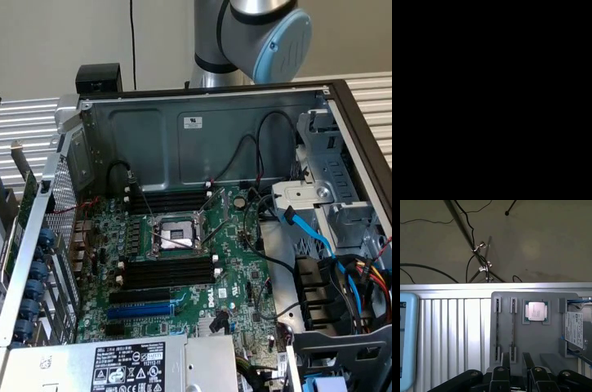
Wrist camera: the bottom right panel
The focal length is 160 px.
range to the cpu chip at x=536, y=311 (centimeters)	35
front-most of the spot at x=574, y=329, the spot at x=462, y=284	spot at x=574, y=329
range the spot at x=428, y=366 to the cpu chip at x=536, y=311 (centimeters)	28
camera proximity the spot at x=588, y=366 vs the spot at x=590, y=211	spot at x=588, y=366
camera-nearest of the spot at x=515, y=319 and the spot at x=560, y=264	spot at x=515, y=319
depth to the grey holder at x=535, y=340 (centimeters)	36
